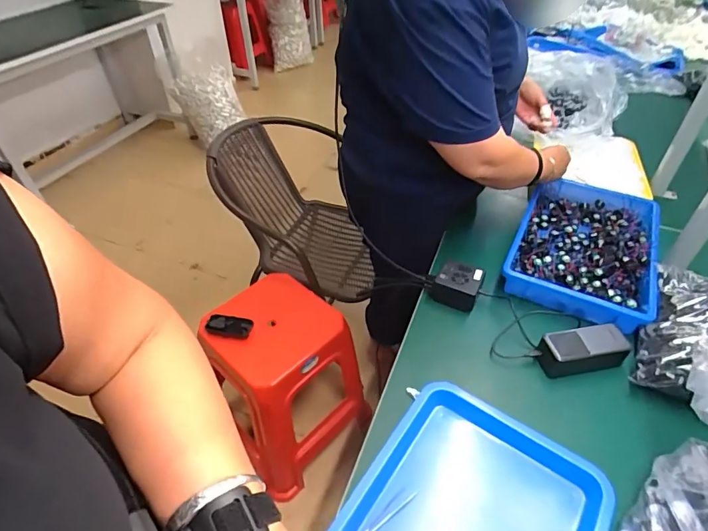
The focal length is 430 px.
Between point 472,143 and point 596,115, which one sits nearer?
point 472,143

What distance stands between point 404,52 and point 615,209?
63.6 cm

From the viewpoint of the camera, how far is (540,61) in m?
1.325

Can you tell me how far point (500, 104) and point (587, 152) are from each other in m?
0.510

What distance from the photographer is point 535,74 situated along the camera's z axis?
129.2 centimetres

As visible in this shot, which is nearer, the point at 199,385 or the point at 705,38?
the point at 199,385

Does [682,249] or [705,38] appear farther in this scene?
[705,38]

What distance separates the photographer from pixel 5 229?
208mm

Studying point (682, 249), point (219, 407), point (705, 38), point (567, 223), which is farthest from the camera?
point (705, 38)

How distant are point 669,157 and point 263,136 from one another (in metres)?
1.173

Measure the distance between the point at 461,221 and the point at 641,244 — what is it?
35.9 cm

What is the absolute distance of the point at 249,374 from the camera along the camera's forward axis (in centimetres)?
99.7

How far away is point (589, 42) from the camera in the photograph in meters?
2.091

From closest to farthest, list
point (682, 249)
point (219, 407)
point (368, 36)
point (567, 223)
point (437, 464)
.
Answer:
point (219, 407) → point (437, 464) → point (368, 36) → point (682, 249) → point (567, 223)

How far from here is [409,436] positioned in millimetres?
589

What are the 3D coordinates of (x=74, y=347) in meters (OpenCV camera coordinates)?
(-0.173, 0.051, 0.270)

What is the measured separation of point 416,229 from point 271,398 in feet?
1.794

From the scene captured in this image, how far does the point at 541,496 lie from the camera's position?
54.4 centimetres

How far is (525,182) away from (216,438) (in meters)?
0.736

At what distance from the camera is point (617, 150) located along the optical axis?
1124 millimetres

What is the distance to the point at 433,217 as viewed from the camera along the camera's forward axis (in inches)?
39.55

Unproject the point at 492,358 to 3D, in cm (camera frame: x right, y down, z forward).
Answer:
(22.3, 15.0, 68.9)

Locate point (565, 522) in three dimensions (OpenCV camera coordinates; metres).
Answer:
(0.258, 0.312, 0.522)
